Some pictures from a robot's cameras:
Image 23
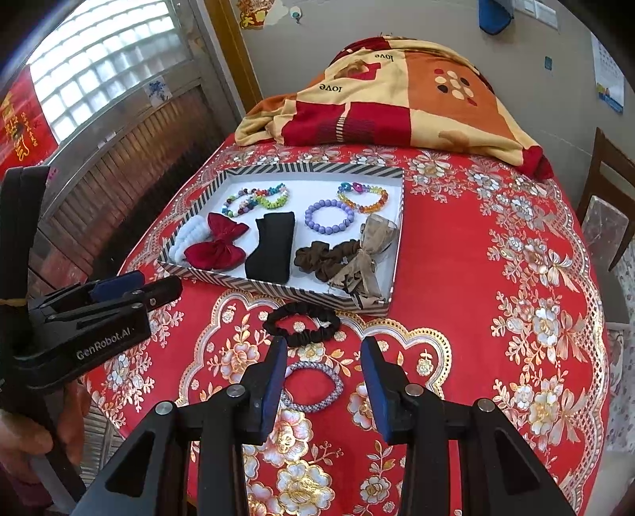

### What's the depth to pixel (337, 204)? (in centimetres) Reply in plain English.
34.1 cm.

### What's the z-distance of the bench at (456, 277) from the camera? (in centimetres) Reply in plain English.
About 25.6 cm from the camera.

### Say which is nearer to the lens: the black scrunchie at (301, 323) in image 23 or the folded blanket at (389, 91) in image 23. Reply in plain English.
It looks like the black scrunchie is nearer.

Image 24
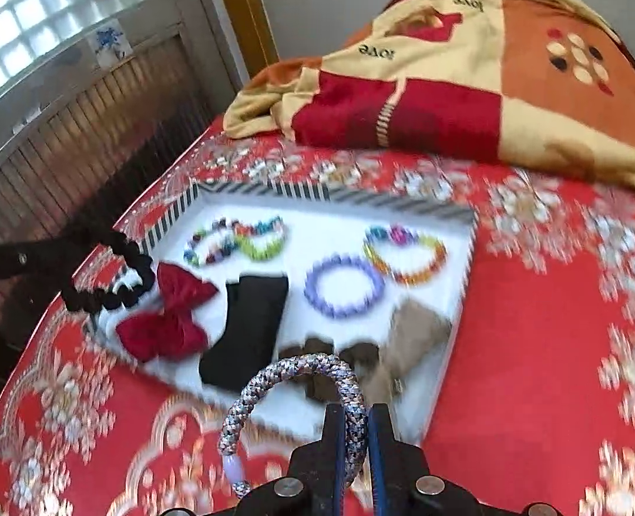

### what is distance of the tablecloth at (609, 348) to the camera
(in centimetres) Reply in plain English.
21.3 cm, roughly.

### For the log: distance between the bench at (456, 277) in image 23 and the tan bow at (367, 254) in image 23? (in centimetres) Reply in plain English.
My estimate is 11.5 cm.

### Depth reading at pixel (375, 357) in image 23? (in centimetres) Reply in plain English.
I'd estimate 10.1 cm.

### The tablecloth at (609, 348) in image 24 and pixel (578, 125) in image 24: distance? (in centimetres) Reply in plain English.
I get 28.0 cm.

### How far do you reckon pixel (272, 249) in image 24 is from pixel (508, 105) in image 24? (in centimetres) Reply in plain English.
I get 33.0 cm.

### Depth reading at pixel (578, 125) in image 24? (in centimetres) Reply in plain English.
It's about 33.7 cm away.

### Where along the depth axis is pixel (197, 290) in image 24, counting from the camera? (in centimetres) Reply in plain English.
About 33.3 cm.

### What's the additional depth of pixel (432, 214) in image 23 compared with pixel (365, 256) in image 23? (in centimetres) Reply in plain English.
7.0 cm farther.

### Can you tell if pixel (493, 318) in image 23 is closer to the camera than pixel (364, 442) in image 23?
Nope

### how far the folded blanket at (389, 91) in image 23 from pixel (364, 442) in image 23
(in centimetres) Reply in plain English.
About 61.7 cm, straight-line.

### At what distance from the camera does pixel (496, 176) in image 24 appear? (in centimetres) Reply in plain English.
Estimated at 37.6 cm.

